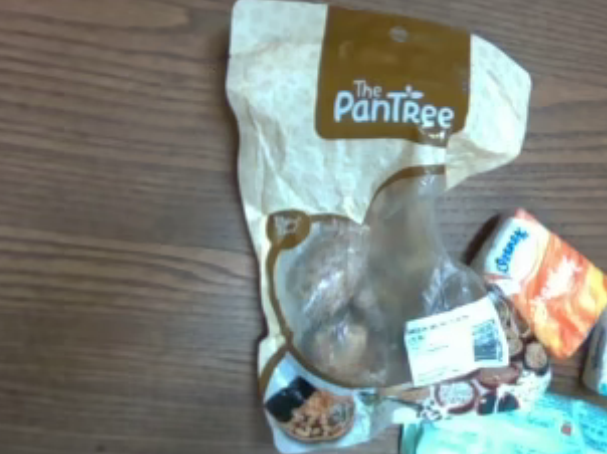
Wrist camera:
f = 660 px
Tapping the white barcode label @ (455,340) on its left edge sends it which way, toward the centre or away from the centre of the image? Away from the centre
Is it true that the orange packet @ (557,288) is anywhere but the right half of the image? No
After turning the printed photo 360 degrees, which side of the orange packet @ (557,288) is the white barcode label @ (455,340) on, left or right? Left
